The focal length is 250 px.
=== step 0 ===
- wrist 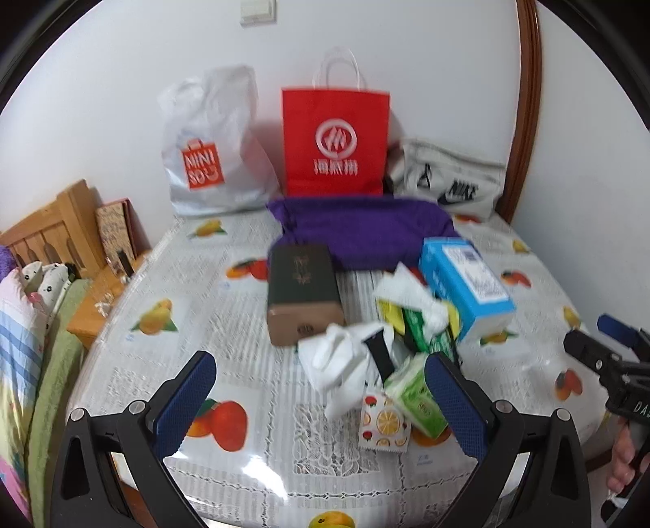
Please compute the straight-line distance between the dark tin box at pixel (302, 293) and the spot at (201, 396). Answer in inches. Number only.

7.2

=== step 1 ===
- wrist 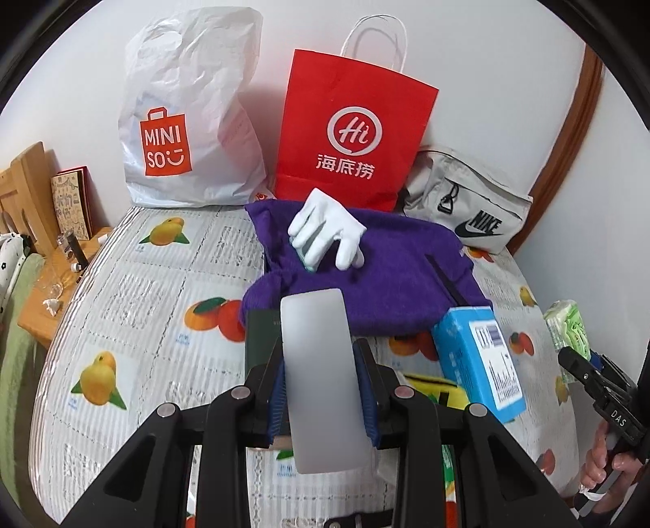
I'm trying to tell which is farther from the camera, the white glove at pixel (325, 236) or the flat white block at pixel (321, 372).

white glove

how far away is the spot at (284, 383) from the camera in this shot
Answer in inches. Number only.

3.8

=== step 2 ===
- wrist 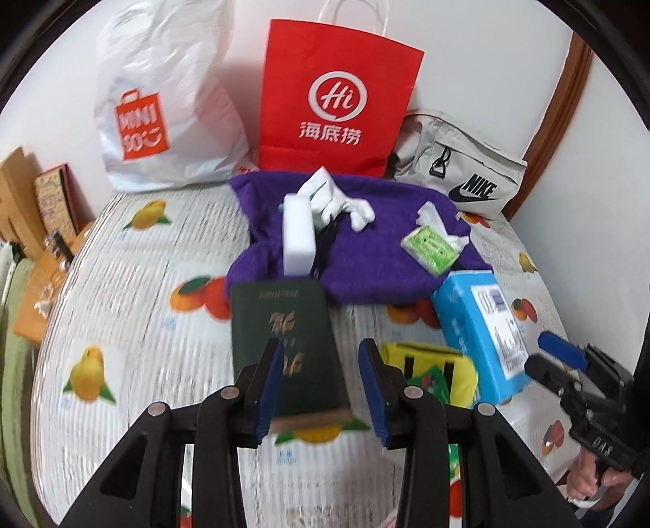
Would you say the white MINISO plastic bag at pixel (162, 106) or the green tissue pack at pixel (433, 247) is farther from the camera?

green tissue pack

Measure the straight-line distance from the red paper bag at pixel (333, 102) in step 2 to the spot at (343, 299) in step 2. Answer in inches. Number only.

11.4

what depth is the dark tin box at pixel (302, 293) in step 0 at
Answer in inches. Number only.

10.4

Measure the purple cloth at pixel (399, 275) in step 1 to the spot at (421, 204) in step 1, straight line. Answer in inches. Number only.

7.3

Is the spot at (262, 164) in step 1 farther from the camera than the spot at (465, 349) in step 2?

yes

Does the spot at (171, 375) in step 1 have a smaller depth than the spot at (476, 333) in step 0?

yes

